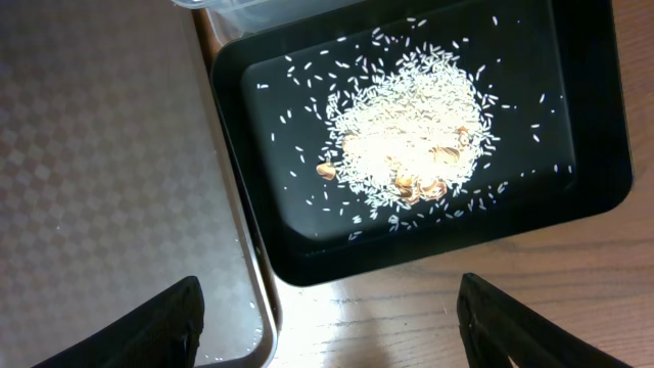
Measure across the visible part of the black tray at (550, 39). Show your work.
Physical span ≈ 28.1 cm
Edge pixels: (235, 168), (618, 73)
Span in the image = sqrt((618 - 235)^2 + (168 - 73)^2) = 395 px
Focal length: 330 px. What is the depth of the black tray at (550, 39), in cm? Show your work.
Depth = focal length * physical span / span in the image = 330 * 28.1 / 395 = 23.5 cm
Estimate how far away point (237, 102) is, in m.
0.263
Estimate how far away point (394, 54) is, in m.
0.261
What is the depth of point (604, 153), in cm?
25.2
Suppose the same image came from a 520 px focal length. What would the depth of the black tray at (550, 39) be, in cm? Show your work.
Depth = focal length * physical span / span in the image = 520 * 28.1 / 395 = 37.0 cm
